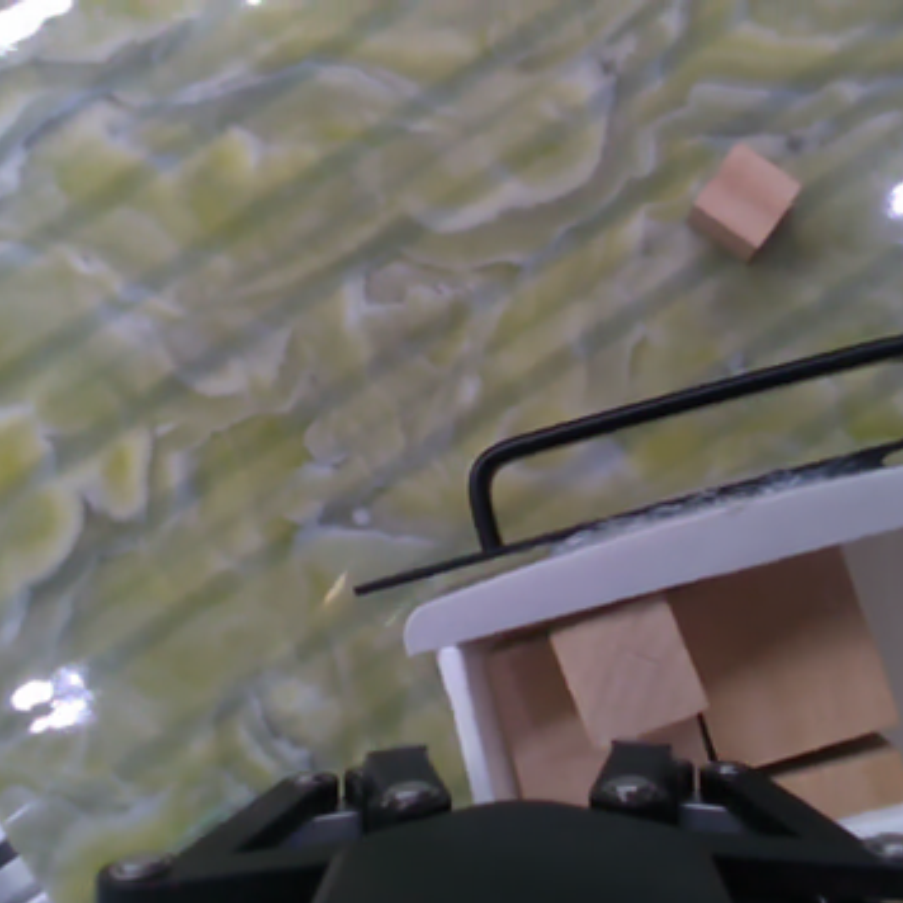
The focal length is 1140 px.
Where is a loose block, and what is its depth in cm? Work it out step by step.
Pixel: (744, 196)
Edge pixels: (718, 239), (772, 163)
Apparent span = √((772 − 718)² + (239 − 163)²) = 93 px
Actual span ≈ 3.5 cm
Distance = focal length × actual span ÷ apparent span = 1140 × 3.5 ÷ 93 = 42.9 cm
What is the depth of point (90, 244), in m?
0.472
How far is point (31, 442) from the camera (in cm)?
47.0
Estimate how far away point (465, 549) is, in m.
0.463
